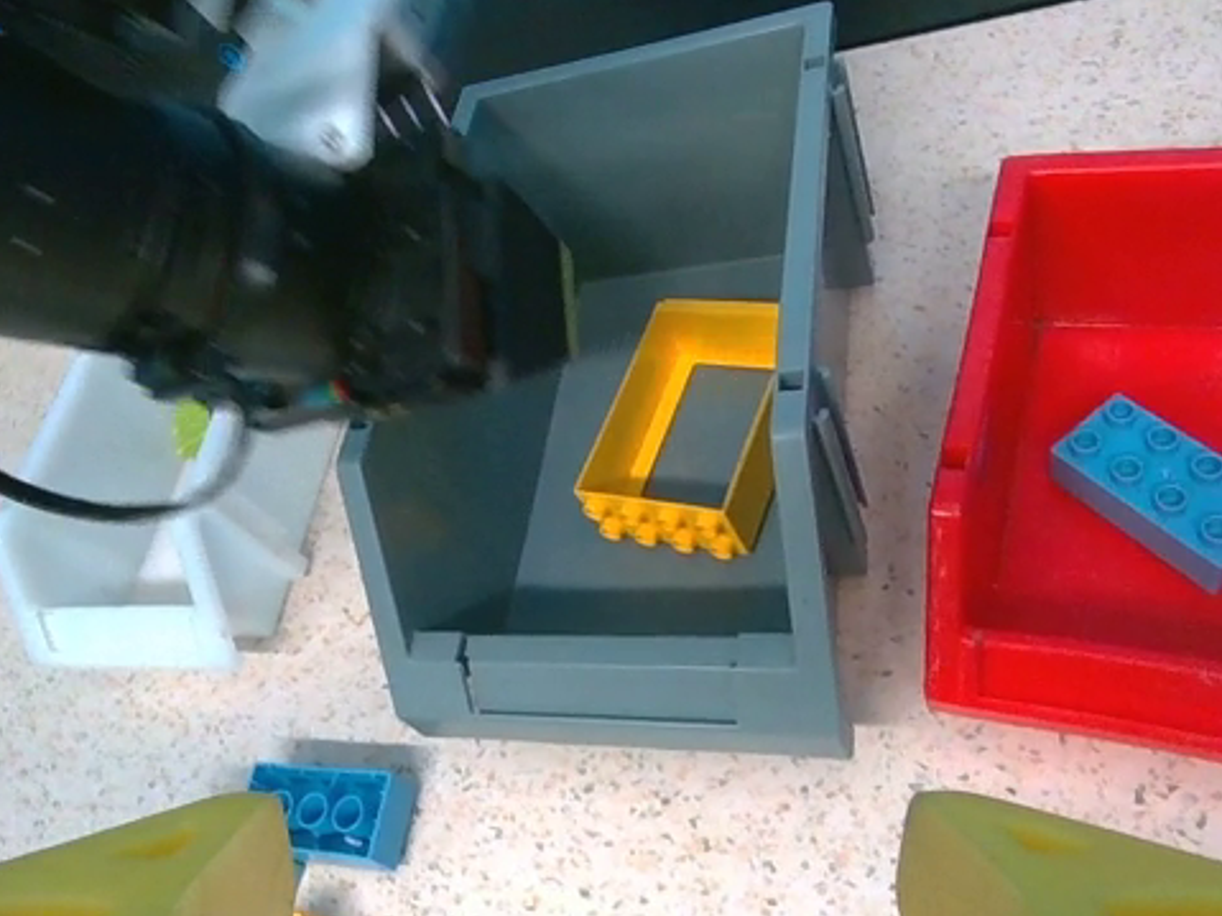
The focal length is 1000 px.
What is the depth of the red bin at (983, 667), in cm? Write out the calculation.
True size ≈ 18.3 cm
Opposite edges: (1156, 151), (1156, 746)
Size in pixels = 746 - 151 = 595 px
Depth = focal length × true size / size in pixels = 1000 × 18.3 / 595 = 30.8 cm
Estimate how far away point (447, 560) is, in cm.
36.3
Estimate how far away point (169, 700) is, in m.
0.45
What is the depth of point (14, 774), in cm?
46.4
